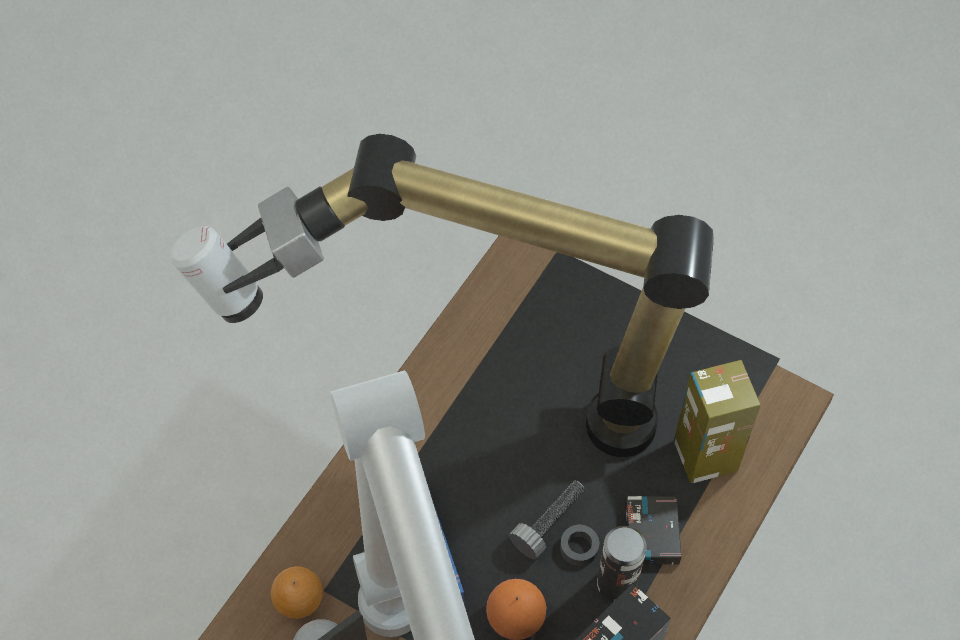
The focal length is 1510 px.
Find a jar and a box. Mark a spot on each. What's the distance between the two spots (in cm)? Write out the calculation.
Jar: at (215, 273), depth ~ 187.4 cm
Box: at (716, 421), depth ~ 190.7 cm
Offset across the image ~ 65.3 cm
Depth offset = 190.7 - 187.4 = 3.3 cm
Distance = sqrt(offset across the image**2 + depth offset**2) = sqrt(65.3**2 + 3.3**2) = 65.4 cm
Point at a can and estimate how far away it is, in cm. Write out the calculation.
Pixel: (620, 561)
Opposite edges: (601, 559), (641, 568)
Size in the image = sqrt((641 - 601)**2 + (568 - 559)**2) = 41 px
Actual size ~ 5.0 cm
Distance = focal length * actual size / size in the image = 1510 * 5.0 / 41 = 184.1 cm
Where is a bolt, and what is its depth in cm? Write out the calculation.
Pixel: (533, 534)
Opposite edges: (519, 550), (578, 482)
Size in the image = sqrt((578 - 519)**2 + (550 - 482)**2) = 90 px
Actual size ~ 12.2 cm
Distance = focal length * actual size / size in the image = 1510 * 12.2 / 90 = 204.7 cm
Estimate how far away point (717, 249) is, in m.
3.347
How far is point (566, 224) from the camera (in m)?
1.764
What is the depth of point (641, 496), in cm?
202.1
